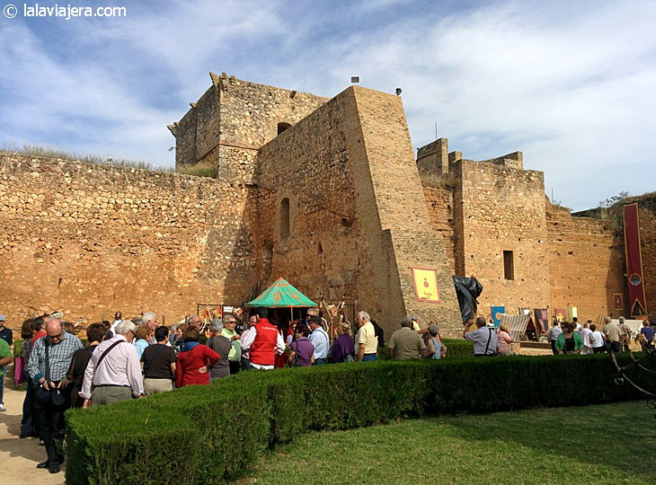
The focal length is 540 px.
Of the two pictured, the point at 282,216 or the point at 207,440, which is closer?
the point at 207,440

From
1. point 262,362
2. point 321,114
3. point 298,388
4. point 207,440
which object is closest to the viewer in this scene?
point 207,440

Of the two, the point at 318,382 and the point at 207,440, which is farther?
the point at 318,382

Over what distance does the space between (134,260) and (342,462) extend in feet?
43.4

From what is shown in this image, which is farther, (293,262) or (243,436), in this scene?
(293,262)

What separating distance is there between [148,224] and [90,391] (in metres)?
12.4

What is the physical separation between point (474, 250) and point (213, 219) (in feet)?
28.9

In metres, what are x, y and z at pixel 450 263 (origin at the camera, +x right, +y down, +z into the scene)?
(4.00, 0.69, 17.67)

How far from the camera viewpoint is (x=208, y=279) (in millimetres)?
18250

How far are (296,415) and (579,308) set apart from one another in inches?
666

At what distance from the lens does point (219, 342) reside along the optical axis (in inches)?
279

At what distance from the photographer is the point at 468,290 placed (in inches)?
657

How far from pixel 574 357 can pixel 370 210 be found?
19.8 ft

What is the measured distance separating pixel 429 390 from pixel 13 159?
1393cm

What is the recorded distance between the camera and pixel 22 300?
15.3 metres

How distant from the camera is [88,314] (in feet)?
53.2

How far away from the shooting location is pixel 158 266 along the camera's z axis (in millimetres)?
17375

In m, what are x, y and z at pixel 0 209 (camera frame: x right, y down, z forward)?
(-9.20, -0.92, 15.22)

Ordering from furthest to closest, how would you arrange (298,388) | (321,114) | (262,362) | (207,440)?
(321,114) > (262,362) > (298,388) > (207,440)

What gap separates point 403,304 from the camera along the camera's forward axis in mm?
12008

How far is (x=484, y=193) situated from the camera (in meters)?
18.3

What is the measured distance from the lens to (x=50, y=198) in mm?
15914

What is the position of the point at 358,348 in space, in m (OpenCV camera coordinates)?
(0.47, 1.65, 8.41)
